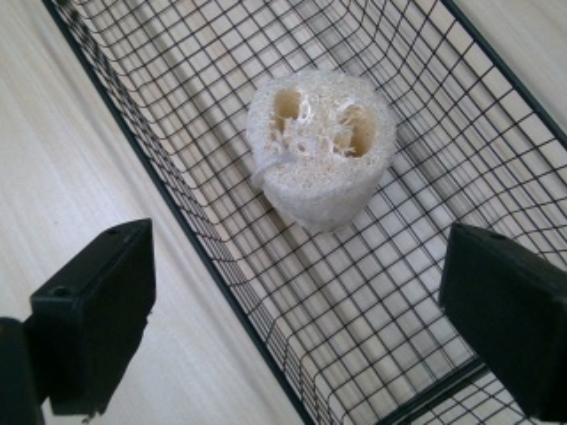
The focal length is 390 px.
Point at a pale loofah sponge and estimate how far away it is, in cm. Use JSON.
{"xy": [321, 126], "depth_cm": 15.5}
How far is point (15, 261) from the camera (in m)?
0.245
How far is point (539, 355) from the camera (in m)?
0.066
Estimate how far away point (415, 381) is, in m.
0.213
